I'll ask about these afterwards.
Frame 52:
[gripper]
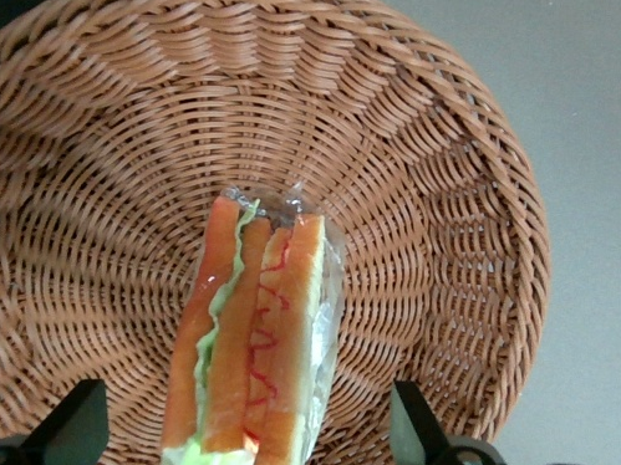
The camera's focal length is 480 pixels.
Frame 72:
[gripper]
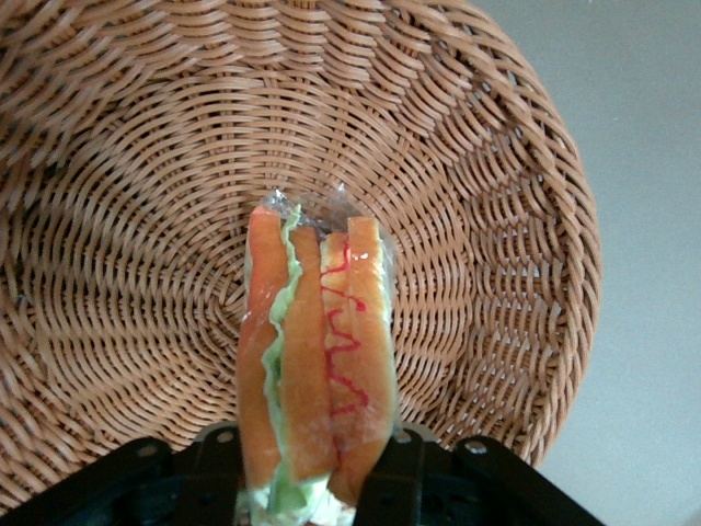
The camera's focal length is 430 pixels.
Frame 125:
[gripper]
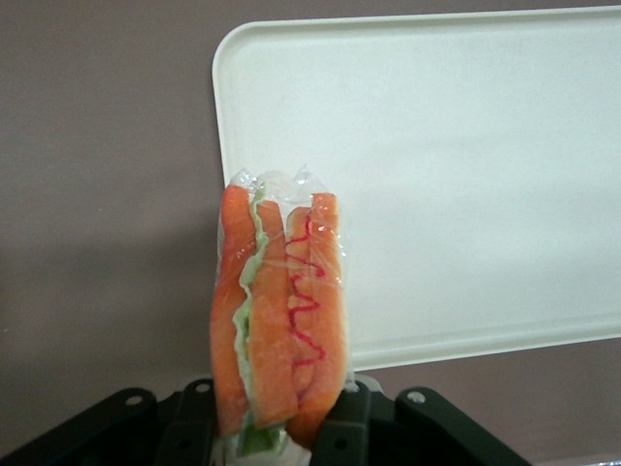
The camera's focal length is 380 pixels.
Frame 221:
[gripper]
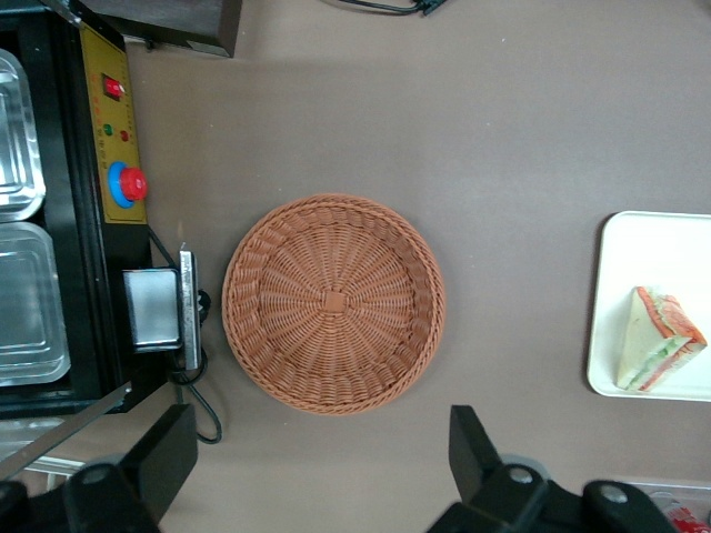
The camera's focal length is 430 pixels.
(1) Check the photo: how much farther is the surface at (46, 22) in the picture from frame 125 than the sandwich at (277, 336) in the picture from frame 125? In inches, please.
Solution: 6 in
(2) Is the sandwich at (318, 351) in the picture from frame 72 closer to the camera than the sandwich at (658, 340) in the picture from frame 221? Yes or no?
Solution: yes
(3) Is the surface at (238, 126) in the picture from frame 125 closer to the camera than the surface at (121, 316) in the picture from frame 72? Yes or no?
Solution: no
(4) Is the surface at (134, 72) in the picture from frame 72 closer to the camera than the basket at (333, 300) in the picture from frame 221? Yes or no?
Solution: yes
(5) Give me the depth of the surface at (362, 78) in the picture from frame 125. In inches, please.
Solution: 11 in
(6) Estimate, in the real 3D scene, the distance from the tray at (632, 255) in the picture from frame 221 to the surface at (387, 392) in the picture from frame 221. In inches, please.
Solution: 15 in
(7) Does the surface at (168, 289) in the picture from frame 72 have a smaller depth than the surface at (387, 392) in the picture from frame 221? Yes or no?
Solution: yes
